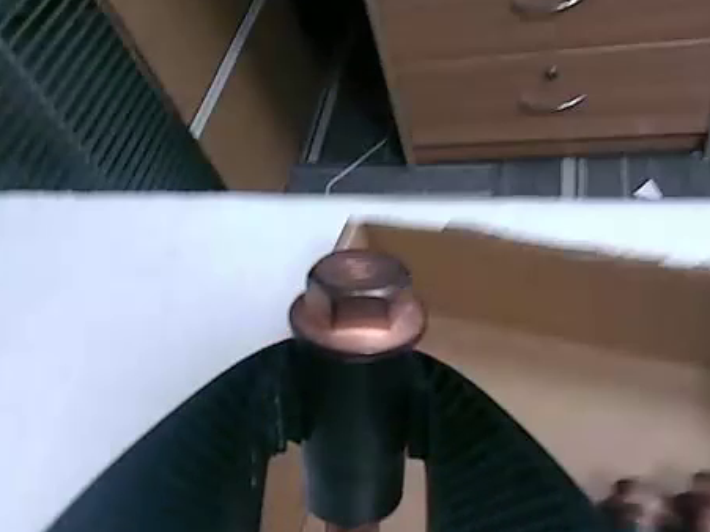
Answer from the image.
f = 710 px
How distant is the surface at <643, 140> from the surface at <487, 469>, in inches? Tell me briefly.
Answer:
They're about 46.8 inches apart.
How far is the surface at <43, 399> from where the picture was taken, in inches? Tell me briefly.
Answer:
It's roughly 11.3 inches from the lens.
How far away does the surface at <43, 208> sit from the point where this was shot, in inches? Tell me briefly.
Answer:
That's 14.4 inches.
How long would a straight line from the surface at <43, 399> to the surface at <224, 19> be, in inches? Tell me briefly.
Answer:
My estimate is 42.3 inches.
